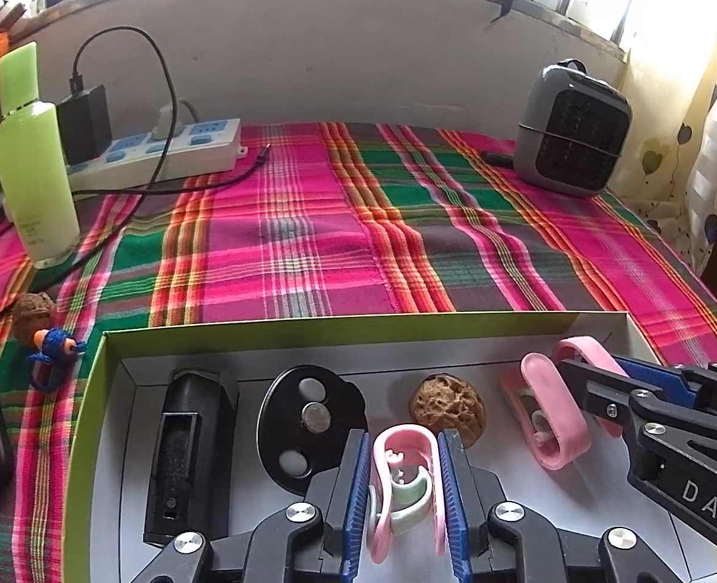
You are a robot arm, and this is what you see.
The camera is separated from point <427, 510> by 9.8 centimetres.
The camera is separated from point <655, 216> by 52.3 centimetres.
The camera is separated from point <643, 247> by 29.6 centimetres.
